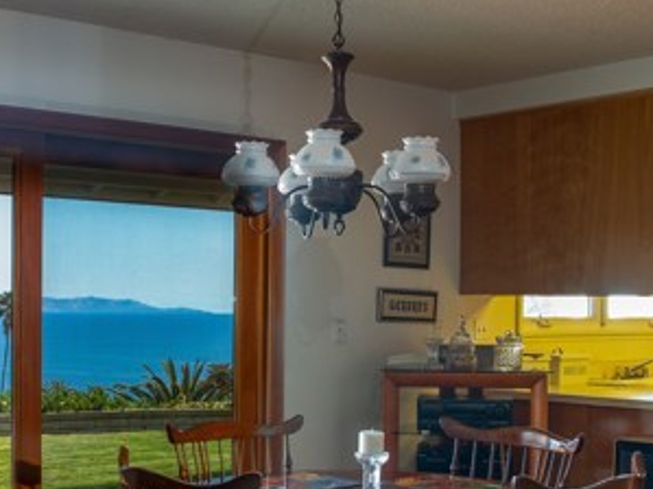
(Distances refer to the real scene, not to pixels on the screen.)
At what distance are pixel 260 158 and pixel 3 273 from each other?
151cm

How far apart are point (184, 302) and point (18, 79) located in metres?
1.26

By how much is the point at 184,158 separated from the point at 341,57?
1.64 meters

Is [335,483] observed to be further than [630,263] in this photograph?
No

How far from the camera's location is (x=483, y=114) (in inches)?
219

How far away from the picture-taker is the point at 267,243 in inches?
188

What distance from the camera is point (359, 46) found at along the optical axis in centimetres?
465

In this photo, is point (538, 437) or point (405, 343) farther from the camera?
point (405, 343)

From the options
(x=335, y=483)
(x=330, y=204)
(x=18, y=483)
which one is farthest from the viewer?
(x=18, y=483)

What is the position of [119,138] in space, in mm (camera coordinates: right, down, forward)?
(-853, -436, 4230)

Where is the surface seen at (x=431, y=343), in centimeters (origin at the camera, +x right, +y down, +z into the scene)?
(50, 48, 509)

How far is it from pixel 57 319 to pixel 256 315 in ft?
3.16

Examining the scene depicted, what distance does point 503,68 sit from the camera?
16.8 ft

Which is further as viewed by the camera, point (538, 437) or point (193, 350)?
point (193, 350)

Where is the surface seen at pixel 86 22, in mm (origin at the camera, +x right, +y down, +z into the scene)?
(-967, -891, 4149)

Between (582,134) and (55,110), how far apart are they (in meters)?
2.60

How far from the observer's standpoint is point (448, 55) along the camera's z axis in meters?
4.85

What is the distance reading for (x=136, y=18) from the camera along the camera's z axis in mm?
4113

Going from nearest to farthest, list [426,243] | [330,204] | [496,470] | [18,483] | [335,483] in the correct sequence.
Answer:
[330,204], [335,483], [18,483], [496,470], [426,243]

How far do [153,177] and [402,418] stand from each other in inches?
64.4

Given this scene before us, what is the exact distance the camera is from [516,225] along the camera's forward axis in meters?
5.46

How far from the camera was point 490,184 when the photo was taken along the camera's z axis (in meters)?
5.58

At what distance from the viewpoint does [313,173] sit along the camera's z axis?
2.72m
